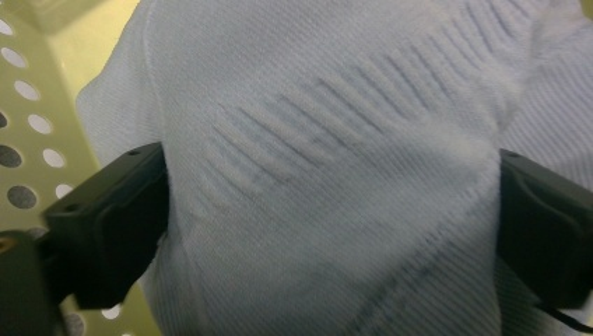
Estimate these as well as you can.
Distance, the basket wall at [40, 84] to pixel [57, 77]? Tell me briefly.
As the crow flies, the basket wall at [40, 84] to pixel [57, 77] is 0.4 in.
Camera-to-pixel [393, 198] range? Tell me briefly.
Relative to the camera, pixel [393, 198] sits at a depth of 3.0 in.
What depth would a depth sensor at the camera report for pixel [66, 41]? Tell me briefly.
Looking through the camera, pixel [66, 41] is about 5.8 in away.
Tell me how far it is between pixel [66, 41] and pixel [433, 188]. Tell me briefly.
The real-world distance between pixel [66, 41] and pixel [433, 188] is approximately 7.0 in.
